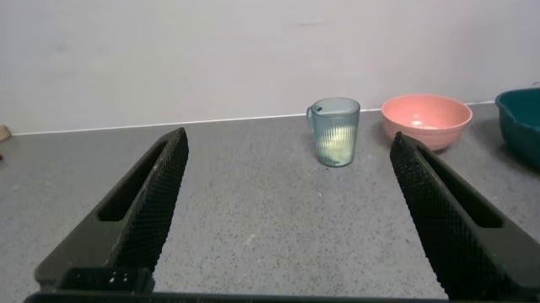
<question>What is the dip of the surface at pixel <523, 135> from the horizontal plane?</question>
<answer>71°</answer>
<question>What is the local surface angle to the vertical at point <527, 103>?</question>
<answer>18°</answer>
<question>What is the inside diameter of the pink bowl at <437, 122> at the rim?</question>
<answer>133 mm</answer>
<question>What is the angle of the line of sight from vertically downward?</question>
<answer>57°</answer>
